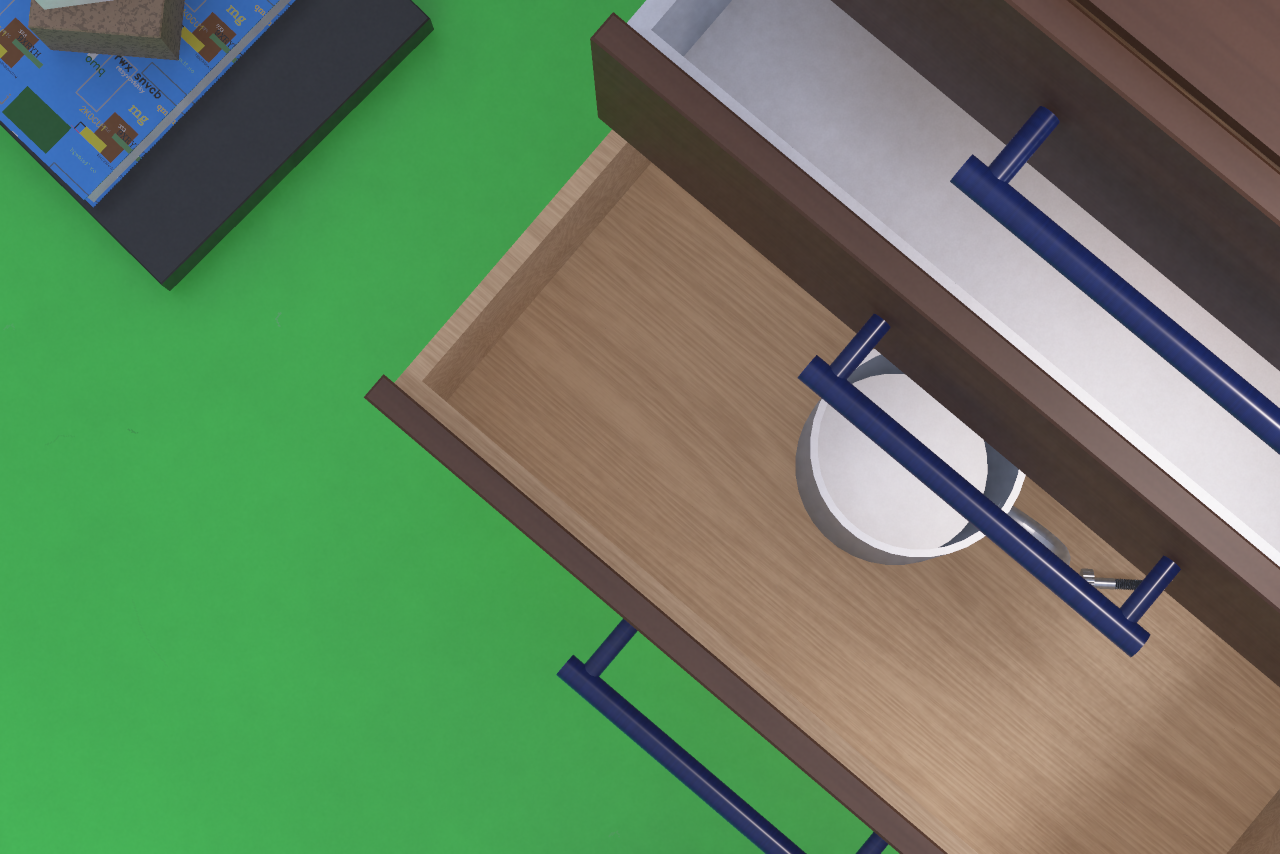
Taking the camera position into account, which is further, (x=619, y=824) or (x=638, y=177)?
(x=619, y=824)

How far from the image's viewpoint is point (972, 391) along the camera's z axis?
0.873 metres

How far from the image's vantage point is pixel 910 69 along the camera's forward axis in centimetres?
95.4

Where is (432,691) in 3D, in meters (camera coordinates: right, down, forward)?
(-0.103, 0.131, 1.220)

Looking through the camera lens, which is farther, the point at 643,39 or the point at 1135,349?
the point at 1135,349

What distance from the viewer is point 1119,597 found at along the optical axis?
1.074 m

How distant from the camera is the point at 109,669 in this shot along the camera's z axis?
1.221 metres

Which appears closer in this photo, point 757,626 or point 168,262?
point 757,626

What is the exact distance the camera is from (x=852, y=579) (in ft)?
3.528

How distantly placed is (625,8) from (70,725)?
45.4cm

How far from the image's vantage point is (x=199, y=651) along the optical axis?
1222mm

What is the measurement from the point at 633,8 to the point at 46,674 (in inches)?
17.52

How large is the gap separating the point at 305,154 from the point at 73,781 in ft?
1.091

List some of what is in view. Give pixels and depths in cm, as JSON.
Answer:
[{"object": "bolt", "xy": [1109, 581], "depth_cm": 106.6}]

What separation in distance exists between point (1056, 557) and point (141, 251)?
1.768 feet

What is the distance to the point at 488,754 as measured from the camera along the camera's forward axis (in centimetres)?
121.7

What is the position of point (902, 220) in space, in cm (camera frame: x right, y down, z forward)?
(10.1, -8.0, 94.9)

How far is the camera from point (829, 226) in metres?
0.822
